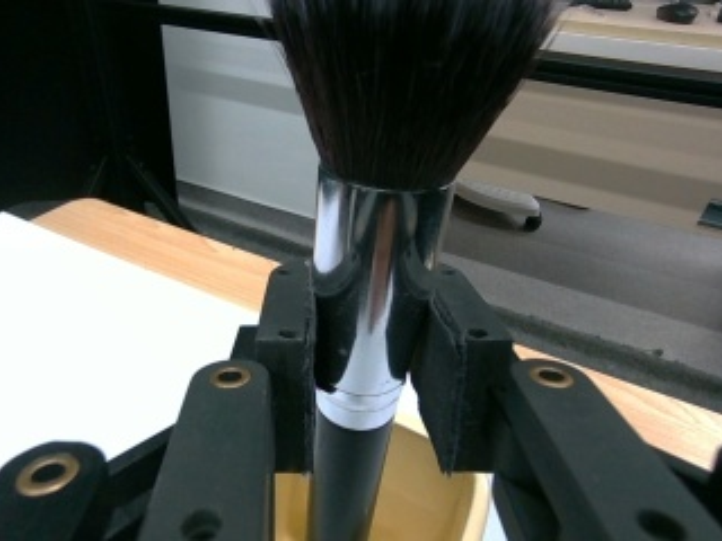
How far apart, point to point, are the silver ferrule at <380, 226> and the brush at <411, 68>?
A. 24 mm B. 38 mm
A.
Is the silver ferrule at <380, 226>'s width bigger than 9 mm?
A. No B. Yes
B.
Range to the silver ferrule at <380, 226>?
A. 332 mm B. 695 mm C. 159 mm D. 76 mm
D.
